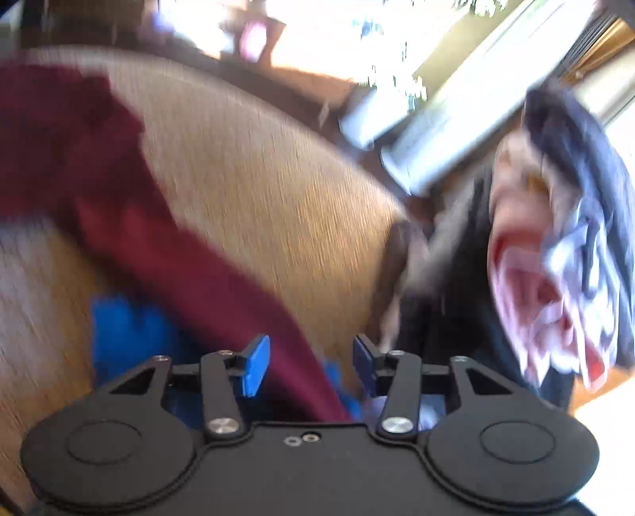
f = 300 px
(1) Which is further off, pixel (x=264, y=275) or pixel (x=474, y=109)?
Solution: pixel (x=474, y=109)
(2) Next: pixel (x=242, y=51) or pixel (x=322, y=244), which is closer to the camera?
Solution: pixel (x=322, y=244)
(3) Distance between pixel (x=209, y=220) and pixel (x=322, y=244) please
Solution: 15.3 cm
(4) What is the Euclidean distance between pixel (x=312, y=294) and pixel (x=242, y=51)?
Solution: 150.2 cm
(5) Distance of pixel (x=312, y=294) from the lens?
Solution: 35.3 cm
(6) I want to know how far pixel (x=322, y=316) is from the camera.
Solution: 34.5 cm
(7) Could you estimate how far pixel (x=209, y=220) is from the camera?
Solution: 33.9 cm
